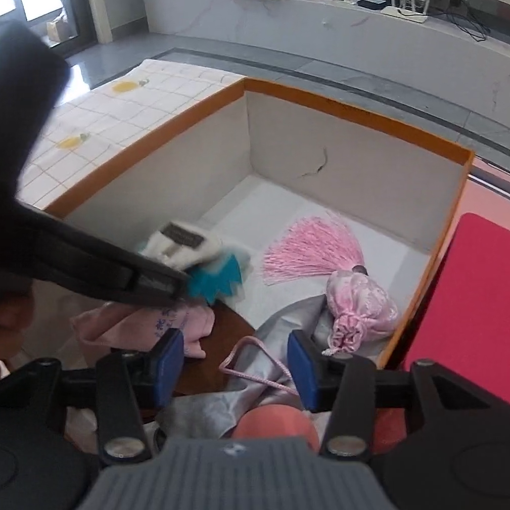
Input: Before I pick it up, is the pink tassel located at (317, 245) wider than 20 centimetres? Return a boolean.
Output: False
Input: What is the depth value of the pink tassel located at (317, 245) in centimeters?
Output: About 31.9 centimetres.
